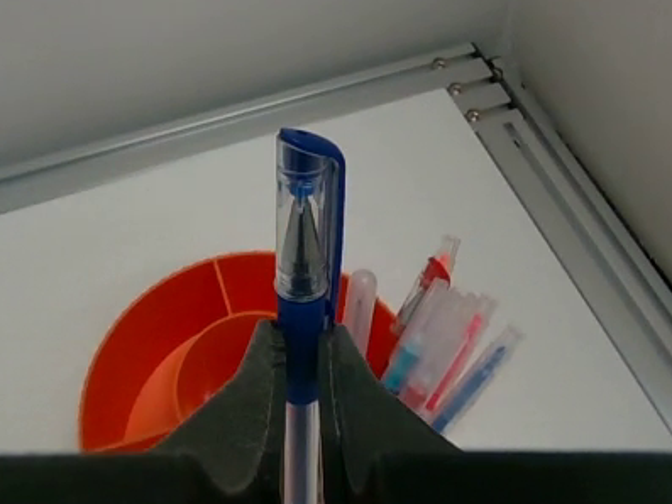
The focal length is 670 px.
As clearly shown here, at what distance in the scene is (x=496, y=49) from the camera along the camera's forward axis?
1.929 ft

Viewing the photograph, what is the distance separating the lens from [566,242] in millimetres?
463

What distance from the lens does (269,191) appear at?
17.79 inches

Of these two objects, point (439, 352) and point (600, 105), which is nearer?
point (439, 352)

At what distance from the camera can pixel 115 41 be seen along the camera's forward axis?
1.434ft

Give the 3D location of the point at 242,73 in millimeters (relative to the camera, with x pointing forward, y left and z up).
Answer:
(500, 71, 136)

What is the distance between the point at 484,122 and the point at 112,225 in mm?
287

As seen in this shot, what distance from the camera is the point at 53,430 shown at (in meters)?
0.363

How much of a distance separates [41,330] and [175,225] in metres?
0.104

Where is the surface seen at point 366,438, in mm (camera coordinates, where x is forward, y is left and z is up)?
(84, -4, -23)

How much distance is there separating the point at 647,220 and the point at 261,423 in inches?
18.60

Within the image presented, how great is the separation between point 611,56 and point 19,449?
458 mm

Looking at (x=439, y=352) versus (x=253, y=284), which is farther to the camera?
(x=253, y=284)

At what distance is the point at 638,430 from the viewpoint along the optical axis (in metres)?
0.382

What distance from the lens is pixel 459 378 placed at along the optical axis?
0.274 m

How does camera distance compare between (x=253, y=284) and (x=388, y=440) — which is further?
(x=253, y=284)

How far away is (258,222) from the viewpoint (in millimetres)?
439

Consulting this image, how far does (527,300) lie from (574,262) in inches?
2.28

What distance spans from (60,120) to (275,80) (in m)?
0.164

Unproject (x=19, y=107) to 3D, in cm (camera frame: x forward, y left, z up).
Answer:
(44.6, 21.8, 9.9)

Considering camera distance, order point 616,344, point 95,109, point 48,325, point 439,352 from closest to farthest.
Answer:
point 439,352 → point 48,325 → point 616,344 → point 95,109

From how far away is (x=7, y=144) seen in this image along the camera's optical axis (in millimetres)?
465

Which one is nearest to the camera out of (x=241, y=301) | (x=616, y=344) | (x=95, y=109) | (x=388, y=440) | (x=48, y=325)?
(x=388, y=440)
